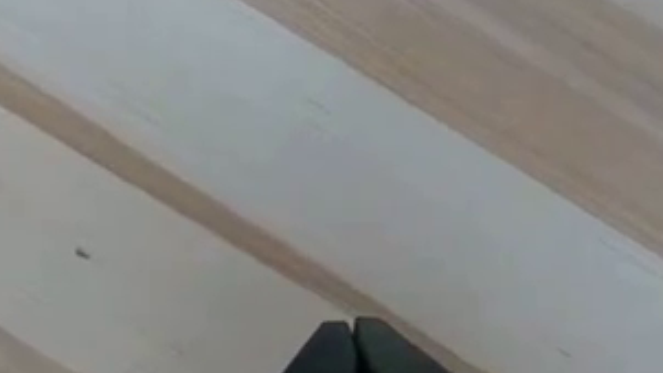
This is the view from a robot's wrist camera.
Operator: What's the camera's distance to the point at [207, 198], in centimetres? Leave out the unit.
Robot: 14.7
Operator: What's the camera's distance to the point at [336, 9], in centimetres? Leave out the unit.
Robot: 14.3
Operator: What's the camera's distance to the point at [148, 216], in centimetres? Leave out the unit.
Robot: 14.7
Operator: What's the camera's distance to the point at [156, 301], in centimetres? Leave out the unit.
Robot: 14.9
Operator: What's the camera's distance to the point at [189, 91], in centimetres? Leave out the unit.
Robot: 14.4
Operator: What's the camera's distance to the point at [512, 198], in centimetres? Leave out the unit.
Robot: 14.6
